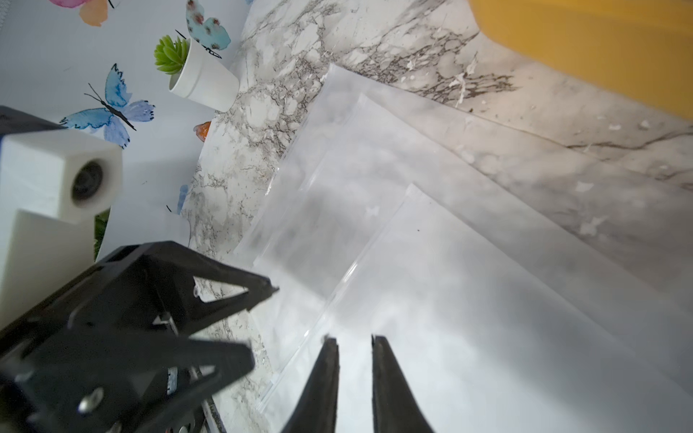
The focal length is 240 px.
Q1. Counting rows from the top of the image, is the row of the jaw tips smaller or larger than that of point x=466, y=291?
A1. larger

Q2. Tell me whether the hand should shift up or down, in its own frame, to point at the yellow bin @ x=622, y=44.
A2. up

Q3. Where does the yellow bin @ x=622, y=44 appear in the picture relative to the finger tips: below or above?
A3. above

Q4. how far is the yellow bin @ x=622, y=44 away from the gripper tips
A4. 153 mm

